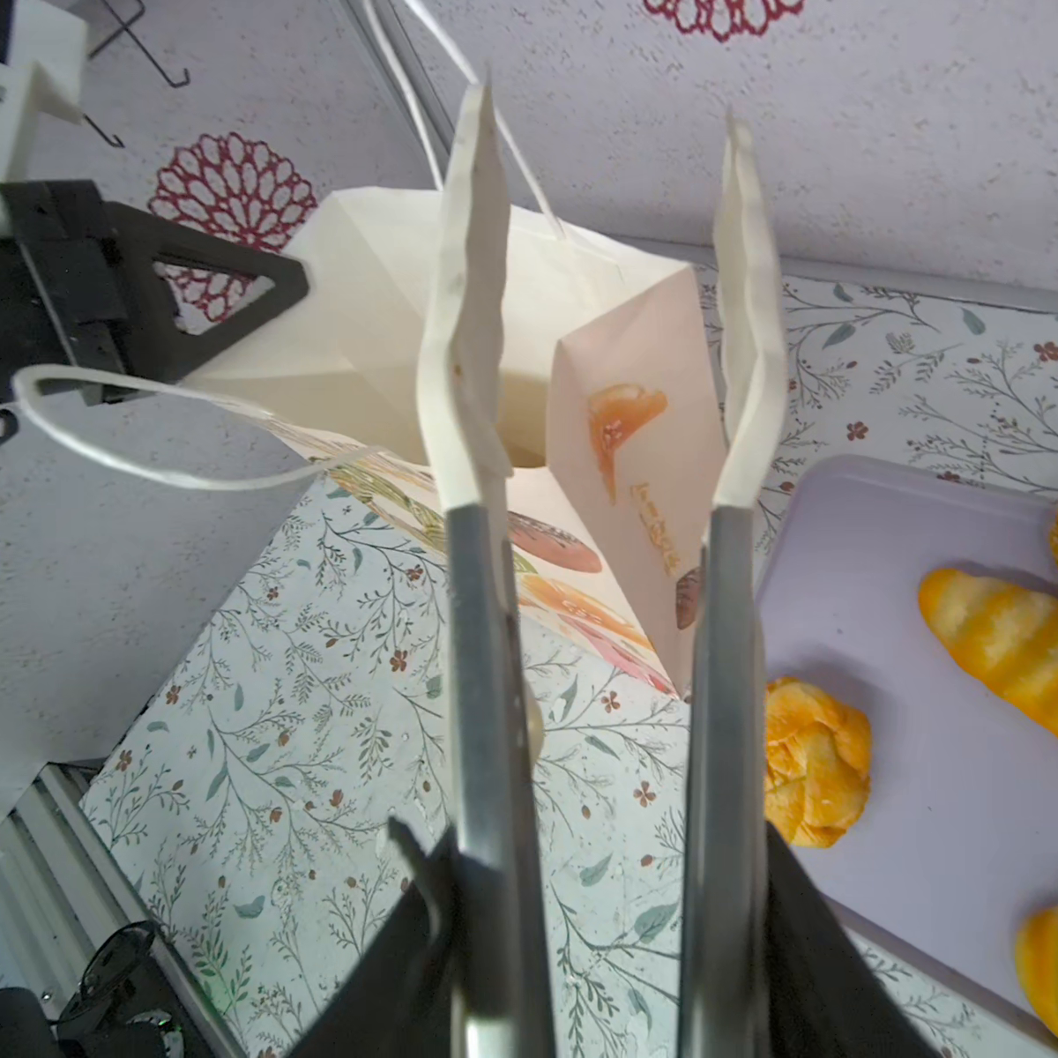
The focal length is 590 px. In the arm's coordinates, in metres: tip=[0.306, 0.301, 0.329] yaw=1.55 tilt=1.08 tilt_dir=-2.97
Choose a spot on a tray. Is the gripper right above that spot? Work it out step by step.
Tray: pixel (1004, 824)
Where the gripper would land: (607, 854)
Gap right in the image ~ 0.117 m
Gap up in the image ~ 0.032 m
Image right, in the arm's axes = (cos(yaw), sin(yaw)) = (cos(1.55), sin(1.55)) = (0.021, 1.000)
Image up, in the arm's axes = (-sin(yaw), cos(yaw)) = (-1.000, 0.021)
Move = gap right * image right + gap up * image up = 0.117 * (0.021, 1.000) + 0.032 * (-1.000, 0.021) = (-0.030, 0.118) m
Target = tip + move = (0.306, 0.301) + (-0.030, 0.118) = (0.276, 0.419) m
Distance to move = sqrt((-0.030)**2 + 0.118**2) = 0.122 m
Lined up (within 0.02 m)? 0.122 >= 0.02, so no
